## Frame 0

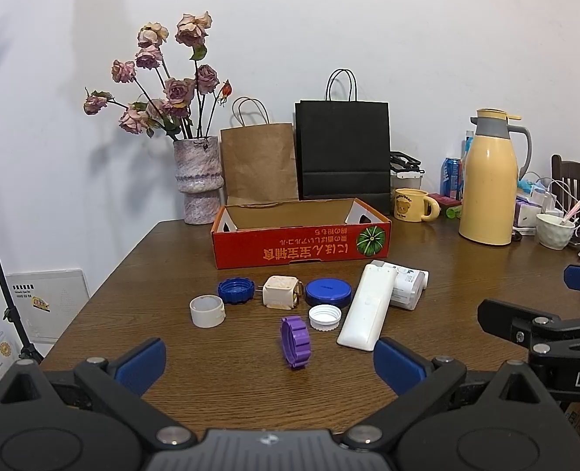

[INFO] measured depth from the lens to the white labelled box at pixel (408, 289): 42 centimeters.
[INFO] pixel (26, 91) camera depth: 78 centimeters.
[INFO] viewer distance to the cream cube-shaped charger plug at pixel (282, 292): 44 centimeters.
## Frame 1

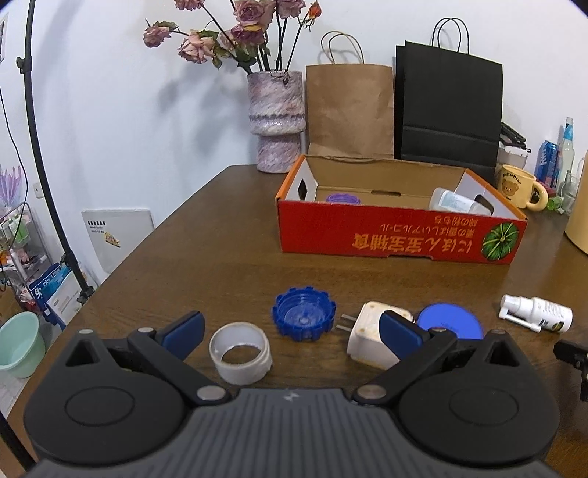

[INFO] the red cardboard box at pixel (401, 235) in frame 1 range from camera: 30 centimeters.
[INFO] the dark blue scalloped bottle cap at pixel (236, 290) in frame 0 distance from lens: 48 centimeters.
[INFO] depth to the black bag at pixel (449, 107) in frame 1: 48 centimeters.
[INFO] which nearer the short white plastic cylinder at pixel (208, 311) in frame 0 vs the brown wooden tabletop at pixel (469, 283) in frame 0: The short white plastic cylinder.
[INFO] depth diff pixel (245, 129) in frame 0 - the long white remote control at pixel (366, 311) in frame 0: 52 centimeters.
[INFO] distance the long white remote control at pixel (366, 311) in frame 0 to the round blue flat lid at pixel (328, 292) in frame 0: 8 centimeters.
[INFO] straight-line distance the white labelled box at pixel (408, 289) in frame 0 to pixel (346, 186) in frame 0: 53 centimeters.
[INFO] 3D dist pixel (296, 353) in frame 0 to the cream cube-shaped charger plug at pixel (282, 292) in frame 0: 14 centimeters.
